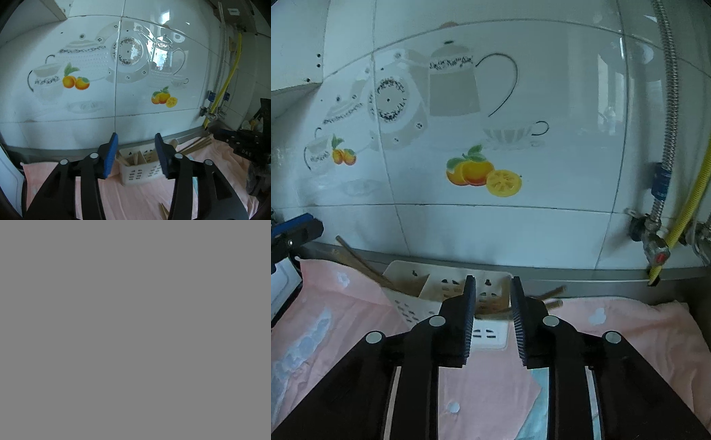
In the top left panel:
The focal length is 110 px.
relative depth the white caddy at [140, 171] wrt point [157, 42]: 3.5 centimetres
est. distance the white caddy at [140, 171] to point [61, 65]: 32.6 centimetres
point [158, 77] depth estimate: 26.4 centimetres
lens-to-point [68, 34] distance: 14.3 centimetres
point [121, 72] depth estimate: 22.7 centimetres
